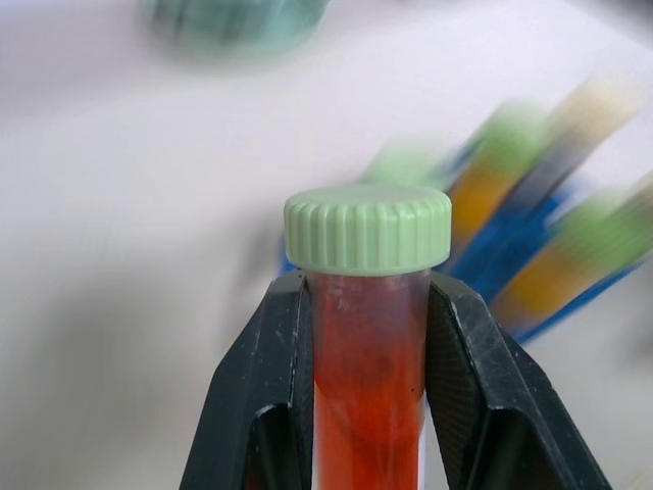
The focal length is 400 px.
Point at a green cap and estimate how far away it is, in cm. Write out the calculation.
Position in the image: (359, 229)
Edges: (285, 229), (450, 229)
Size in pixels = 450 - 285 = 165 px
Real size ~ 3.2 cm
Distance from the camera = focal length * real size / size in pixels = 400 * 3.2 / 165 = 7.8 cm
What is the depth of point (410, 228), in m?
0.07
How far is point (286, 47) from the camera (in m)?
0.42
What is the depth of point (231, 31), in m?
0.41
